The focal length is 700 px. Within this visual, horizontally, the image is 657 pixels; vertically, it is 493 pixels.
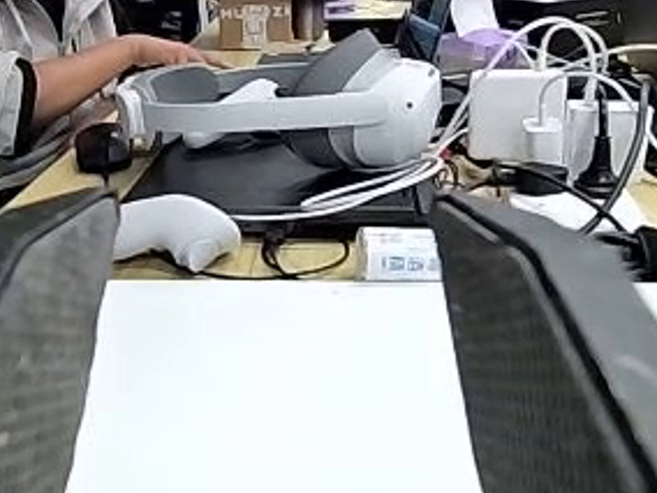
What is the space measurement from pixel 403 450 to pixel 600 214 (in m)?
0.26

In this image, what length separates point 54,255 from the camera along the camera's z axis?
7.7 centimetres

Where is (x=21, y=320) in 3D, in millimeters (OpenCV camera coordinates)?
(-30, 7, 68)

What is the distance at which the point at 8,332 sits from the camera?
6.5 centimetres

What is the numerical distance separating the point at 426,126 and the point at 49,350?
0.52 metres

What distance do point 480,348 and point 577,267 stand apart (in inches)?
0.64

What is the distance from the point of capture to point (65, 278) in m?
0.08

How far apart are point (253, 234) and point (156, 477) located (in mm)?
262

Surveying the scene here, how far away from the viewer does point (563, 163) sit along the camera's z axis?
0.58 metres

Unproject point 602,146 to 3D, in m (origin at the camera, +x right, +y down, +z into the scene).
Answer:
(0.212, -0.079, 0.558)

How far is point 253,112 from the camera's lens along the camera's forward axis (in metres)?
0.56

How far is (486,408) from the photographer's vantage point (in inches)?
3.22

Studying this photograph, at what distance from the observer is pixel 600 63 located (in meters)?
0.65

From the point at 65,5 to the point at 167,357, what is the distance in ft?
2.70

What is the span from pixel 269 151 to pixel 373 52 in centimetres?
14.3

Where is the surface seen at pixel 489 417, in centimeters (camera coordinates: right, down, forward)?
(1.8, 1.9, 8.1)

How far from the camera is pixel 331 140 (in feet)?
1.87

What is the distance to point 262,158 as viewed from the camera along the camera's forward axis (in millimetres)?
645
